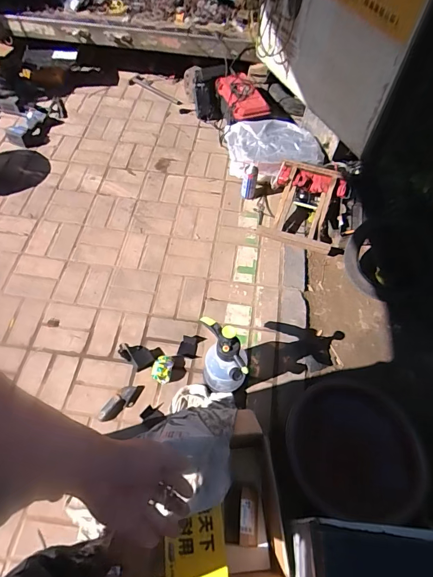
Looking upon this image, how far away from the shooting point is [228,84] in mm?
2032

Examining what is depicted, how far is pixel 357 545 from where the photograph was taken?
645mm

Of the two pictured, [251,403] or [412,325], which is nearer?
[251,403]

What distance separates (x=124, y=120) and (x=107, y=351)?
1.421 meters

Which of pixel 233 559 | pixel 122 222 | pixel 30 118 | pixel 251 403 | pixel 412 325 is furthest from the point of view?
pixel 30 118

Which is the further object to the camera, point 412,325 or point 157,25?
point 157,25

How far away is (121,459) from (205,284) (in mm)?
1137

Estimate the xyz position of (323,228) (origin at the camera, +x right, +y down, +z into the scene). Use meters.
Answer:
(0.488, -0.275, 1.646)

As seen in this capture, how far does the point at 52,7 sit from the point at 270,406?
2.443 meters

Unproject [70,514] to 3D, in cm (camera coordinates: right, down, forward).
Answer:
(-41.5, 64.4, 103.0)

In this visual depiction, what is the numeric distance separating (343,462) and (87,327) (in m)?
0.990

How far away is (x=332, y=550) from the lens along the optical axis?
634 mm

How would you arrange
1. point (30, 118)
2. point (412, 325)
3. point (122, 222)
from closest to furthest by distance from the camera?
point (412, 325)
point (122, 222)
point (30, 118)

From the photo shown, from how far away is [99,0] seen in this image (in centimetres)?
199.6

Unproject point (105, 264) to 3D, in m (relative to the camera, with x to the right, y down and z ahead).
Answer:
(-0.461, -0.100, 1.508)

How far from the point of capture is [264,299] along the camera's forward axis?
145.0cm

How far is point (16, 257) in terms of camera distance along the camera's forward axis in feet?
4.980

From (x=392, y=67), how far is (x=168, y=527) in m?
1.499

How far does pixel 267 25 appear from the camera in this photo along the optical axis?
69.41 inches

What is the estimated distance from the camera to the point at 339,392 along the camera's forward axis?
1147 millimetres

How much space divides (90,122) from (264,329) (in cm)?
161.8

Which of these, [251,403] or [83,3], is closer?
[251,403]

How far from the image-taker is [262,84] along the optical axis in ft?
7.356
